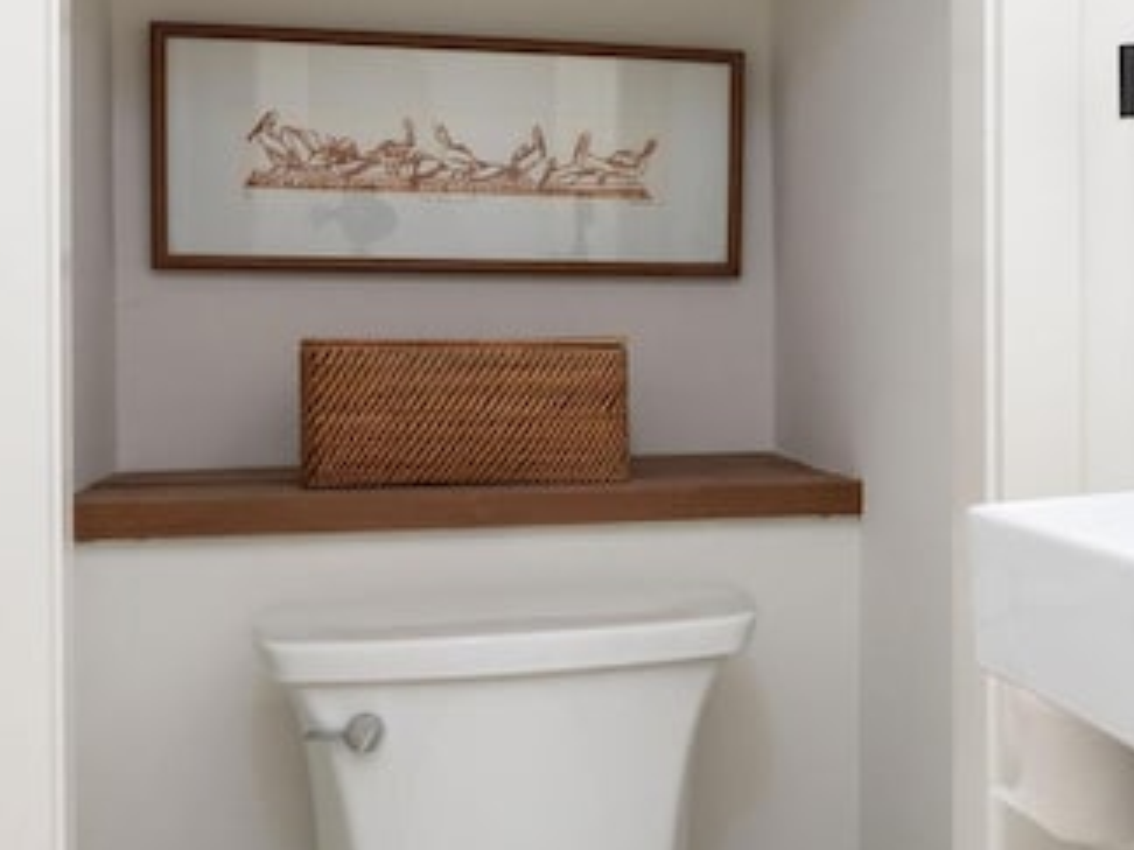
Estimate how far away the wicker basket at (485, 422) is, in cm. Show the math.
Opposite edges: (299, 414), (629, 414)
True size ≈ 38.4 cm
Apparent size = 629 - 299 = 330 px
Focal length ≈ 1690 px
Distance = focal length × true size / apparent size = 1690 × 38.4 / 330 = 196.7 cm
